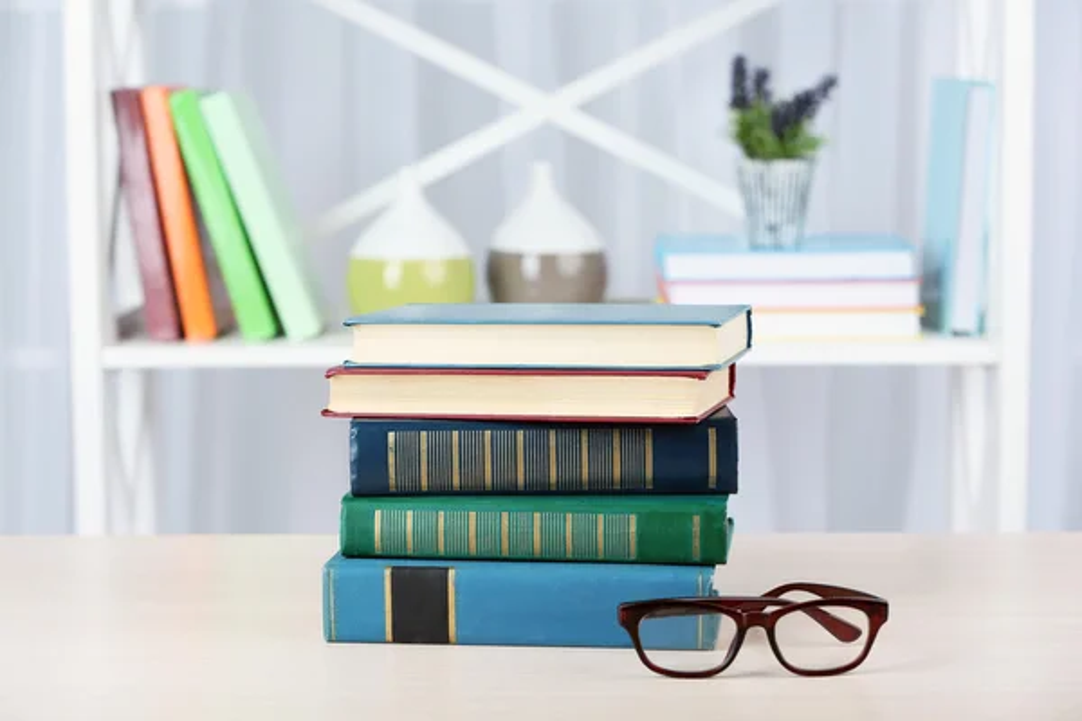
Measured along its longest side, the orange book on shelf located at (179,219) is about 23 cm.
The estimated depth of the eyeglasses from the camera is 129 cm.
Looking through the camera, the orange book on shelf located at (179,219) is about 222 cm away.
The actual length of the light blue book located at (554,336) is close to 19 cm.
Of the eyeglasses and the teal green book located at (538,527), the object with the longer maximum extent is the teal green book.
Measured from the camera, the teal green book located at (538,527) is 125 cm away.
